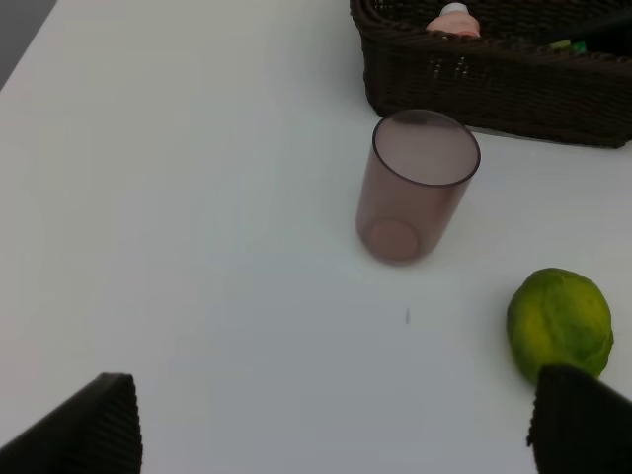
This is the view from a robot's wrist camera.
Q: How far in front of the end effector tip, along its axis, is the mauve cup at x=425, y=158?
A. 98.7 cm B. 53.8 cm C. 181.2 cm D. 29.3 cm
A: D
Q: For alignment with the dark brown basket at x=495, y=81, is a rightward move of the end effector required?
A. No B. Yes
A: B
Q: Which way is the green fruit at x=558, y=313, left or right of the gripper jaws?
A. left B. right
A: B
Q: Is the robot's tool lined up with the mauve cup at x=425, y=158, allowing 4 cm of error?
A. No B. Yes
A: A
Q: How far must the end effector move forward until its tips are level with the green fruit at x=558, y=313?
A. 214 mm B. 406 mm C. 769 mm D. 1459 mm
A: A
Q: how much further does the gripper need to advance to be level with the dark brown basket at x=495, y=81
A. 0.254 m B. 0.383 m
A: B
